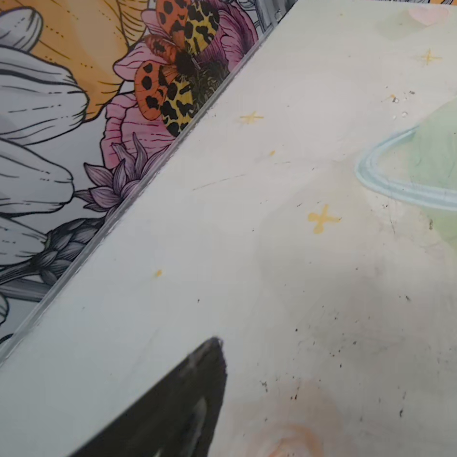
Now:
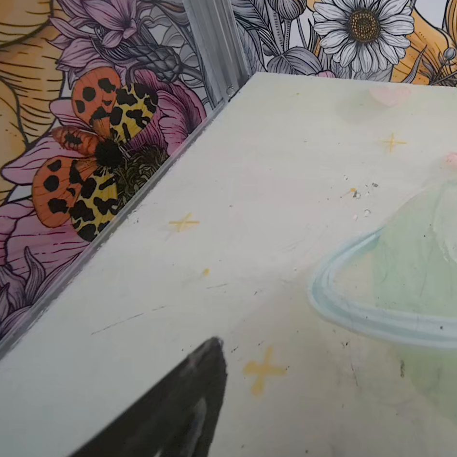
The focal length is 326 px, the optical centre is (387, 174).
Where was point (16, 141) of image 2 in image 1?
[121, 43]
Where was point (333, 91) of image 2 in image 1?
[374, 12]
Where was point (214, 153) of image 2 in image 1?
[270, 65]
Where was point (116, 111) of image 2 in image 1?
[188, 26]
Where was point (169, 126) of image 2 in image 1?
[229, 44]
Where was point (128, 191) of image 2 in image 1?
[200, 99]
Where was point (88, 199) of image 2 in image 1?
[172, 101]
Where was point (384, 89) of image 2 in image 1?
[422, 9]
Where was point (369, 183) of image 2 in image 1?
[407, 91]
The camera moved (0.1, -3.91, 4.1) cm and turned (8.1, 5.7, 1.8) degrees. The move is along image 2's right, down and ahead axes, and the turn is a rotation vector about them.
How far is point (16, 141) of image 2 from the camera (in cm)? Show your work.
Match in image 1: (121, 43)
Lens distortion: small, but non-square pixels can throw off triangulation
Depth ≈ 23.7 cm
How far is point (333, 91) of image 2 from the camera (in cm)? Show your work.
Match in image 1: (374, 12)
Lens distortion: small, but non-square pixels can throw off triangulation
Depth ≈ 41.5 cm
